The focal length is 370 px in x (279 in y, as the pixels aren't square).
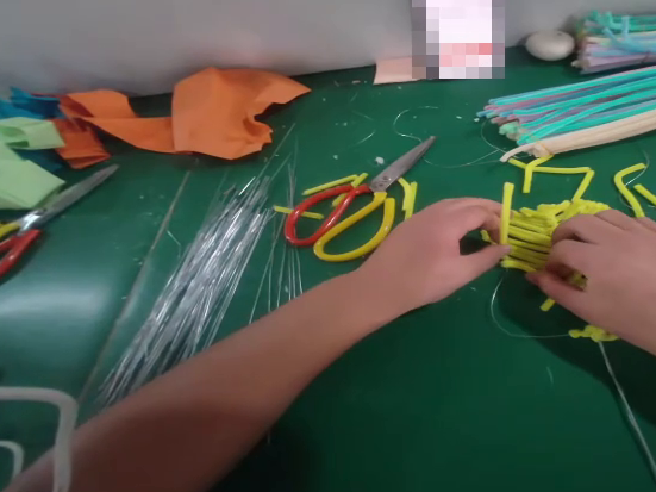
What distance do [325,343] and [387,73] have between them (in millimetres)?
421

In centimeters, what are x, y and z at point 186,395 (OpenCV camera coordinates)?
(-7.5, 11.3, 26.2)

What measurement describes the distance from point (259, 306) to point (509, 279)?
8.65 inches

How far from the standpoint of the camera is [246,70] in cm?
52.1

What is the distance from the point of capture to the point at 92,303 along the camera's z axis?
17.71 inches

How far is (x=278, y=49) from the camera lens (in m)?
0.506

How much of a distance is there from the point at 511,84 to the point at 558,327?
359 mm

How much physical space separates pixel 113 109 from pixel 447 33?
42.6cm

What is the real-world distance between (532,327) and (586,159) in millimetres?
211

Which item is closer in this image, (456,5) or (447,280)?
(447,280)

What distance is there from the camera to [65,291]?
47.3 cm

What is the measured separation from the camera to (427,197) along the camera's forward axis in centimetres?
35.3

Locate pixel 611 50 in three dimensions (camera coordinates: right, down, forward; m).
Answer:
(0.288, -0.272, 0.304)

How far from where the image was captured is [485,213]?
0.252 m

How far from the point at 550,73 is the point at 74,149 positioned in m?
0.608

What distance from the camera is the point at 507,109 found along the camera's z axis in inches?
12.27

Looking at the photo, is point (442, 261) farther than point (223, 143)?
No

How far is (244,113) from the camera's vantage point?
0.495m

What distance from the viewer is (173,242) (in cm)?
44.9

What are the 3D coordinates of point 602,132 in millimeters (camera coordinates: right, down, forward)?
(236, -131, 266)
